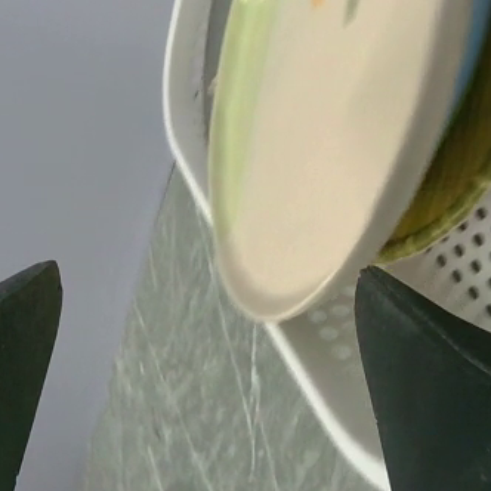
Question: Along the approach direction, how far is the plate at [363, 2] past the fingertips, in centimeters? Just the number.
Answer: 9.6

Question: The plate at [363, 2] is on the left or the right of the end effector?
Answer: right

